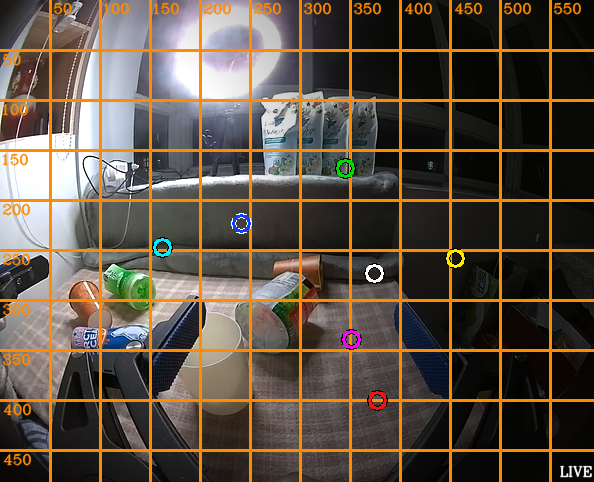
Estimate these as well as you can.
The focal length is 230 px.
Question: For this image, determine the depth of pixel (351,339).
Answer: Estimated at 28.9 cm.

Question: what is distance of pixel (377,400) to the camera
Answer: Roughly 18.8 cm from the viewpoint.

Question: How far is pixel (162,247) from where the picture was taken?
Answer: It's roughly 47.5 cm from the lens.

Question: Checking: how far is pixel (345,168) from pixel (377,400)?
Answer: approx 49.4 cm

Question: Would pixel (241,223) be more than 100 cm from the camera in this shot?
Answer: no

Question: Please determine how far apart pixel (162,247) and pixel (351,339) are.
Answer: It comes to 45.2 cm.

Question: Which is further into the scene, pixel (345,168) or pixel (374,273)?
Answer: pixel (345,168)

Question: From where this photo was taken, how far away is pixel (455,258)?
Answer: Roughly 49.3 cm from the viewpoint.

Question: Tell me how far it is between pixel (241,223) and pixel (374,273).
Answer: They're about 28.8 cm apart.

